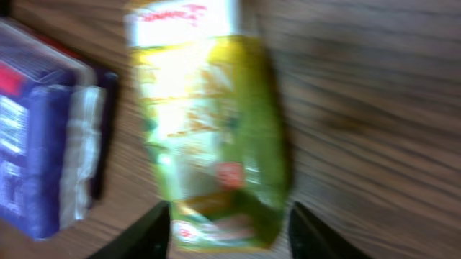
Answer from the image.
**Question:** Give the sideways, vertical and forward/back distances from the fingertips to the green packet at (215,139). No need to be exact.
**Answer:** 6 millimeters to the left, then 23 millimeters up, then 22 millimeters forward

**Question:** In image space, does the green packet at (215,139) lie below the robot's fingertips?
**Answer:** no

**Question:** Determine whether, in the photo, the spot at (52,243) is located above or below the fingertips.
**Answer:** below

